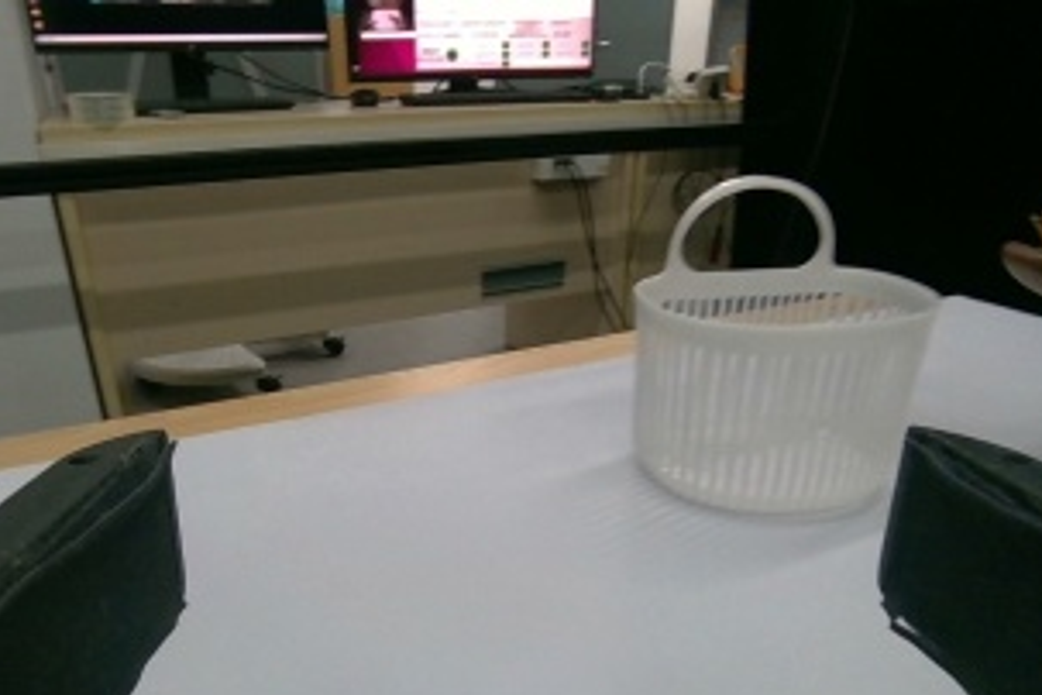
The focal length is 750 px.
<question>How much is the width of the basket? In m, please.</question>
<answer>0.127m</answer>
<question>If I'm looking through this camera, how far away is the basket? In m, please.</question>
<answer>0.318m</answer>
